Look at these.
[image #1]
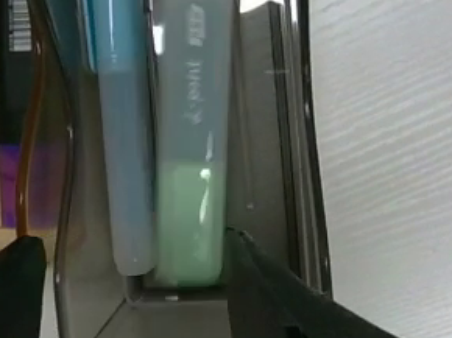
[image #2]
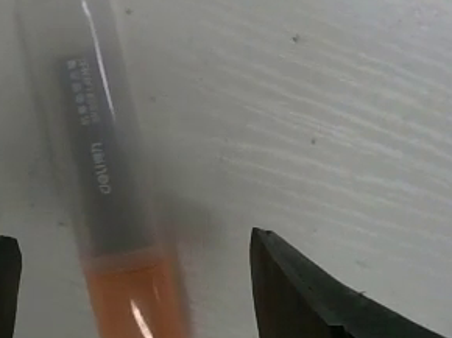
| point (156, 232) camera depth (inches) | 7.1 |
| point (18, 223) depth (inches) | 7.1 |
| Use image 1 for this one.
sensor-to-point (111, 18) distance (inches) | 8.1 |
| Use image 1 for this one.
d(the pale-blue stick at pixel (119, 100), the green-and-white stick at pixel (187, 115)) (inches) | 1.1 |
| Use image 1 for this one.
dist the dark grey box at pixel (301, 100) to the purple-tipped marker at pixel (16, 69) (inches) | 4.1 |
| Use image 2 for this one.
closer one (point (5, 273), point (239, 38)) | point (5, 273) |
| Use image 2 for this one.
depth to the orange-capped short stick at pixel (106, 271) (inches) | 7.0 |
